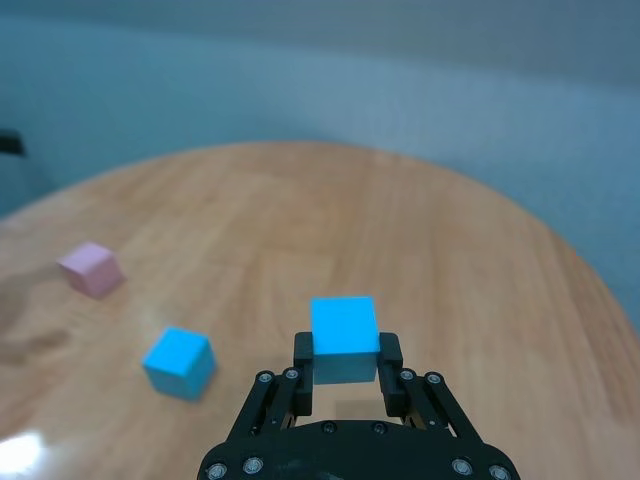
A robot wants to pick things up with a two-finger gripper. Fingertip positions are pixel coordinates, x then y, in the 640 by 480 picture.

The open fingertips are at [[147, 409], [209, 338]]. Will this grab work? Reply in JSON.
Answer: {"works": true}

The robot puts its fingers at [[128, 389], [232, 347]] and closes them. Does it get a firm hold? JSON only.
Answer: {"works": true}

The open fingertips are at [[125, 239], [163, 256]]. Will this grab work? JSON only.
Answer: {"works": false, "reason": "misses"}

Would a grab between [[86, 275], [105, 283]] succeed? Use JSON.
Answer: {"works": false, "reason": "too_narrow"}

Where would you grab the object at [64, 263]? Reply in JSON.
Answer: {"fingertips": [[57, 310], [127, 251]]}

